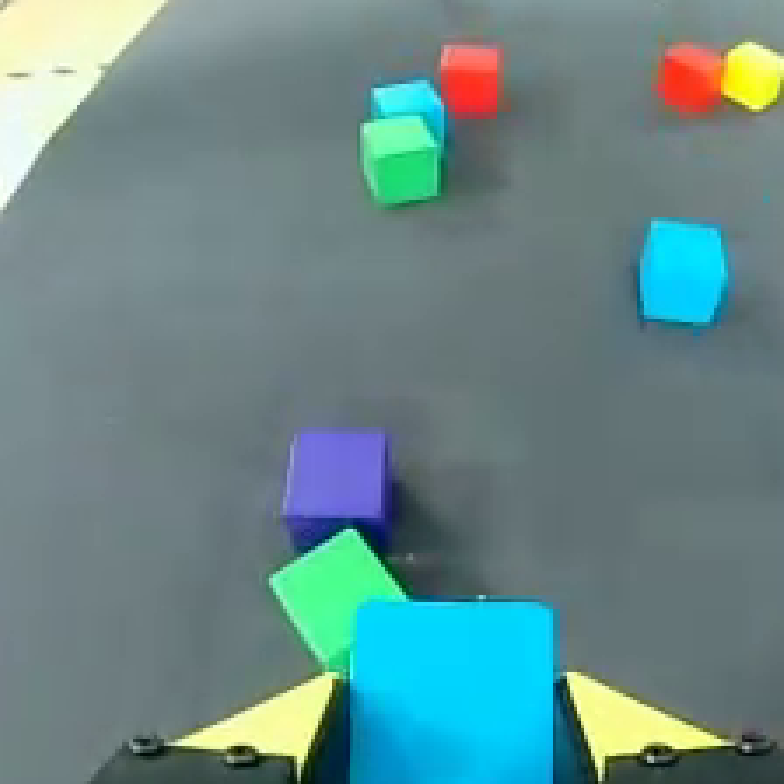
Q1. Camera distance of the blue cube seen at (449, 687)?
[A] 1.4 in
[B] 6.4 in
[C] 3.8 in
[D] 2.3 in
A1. [C] 3.8 in

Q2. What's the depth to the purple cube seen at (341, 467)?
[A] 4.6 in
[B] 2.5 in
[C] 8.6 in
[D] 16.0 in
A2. [C] 8.6 in

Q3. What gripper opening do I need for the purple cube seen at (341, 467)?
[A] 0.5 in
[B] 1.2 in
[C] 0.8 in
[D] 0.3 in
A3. [B] 1.2 in

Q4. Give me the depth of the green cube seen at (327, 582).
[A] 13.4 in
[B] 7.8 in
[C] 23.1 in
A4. [B] 7.8 in

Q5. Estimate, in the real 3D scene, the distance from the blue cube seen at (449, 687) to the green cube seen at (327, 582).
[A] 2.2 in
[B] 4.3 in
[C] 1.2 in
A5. [B] 4.3 in

